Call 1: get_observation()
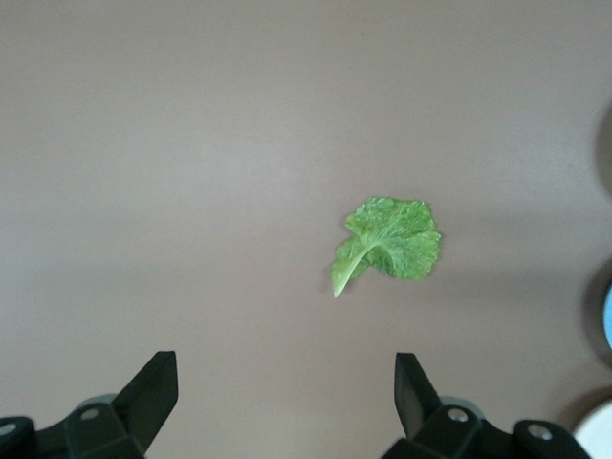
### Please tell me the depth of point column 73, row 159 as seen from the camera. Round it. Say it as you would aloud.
twenty-three inches

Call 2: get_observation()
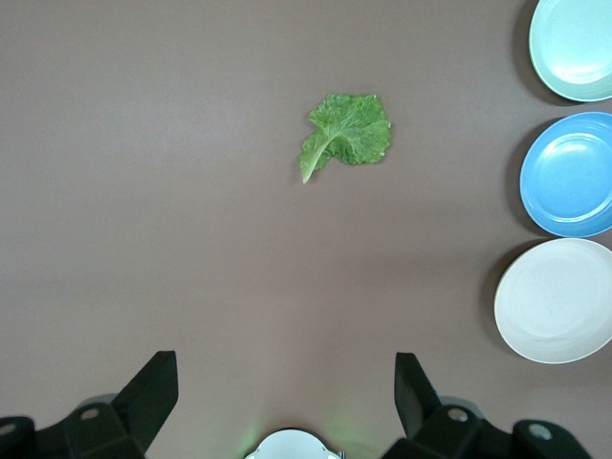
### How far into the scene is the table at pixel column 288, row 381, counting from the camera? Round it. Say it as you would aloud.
twenty-seven inches

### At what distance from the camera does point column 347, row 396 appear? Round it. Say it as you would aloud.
twenty-seven inches

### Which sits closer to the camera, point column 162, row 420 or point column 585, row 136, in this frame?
point column 162, row 420

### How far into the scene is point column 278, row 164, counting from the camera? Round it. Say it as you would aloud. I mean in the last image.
twenty-four inches

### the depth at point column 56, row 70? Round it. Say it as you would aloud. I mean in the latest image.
twenty-three inches

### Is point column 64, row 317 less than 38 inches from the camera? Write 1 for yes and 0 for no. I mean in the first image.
1

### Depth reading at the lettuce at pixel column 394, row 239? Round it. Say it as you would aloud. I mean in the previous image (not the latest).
twenty inches

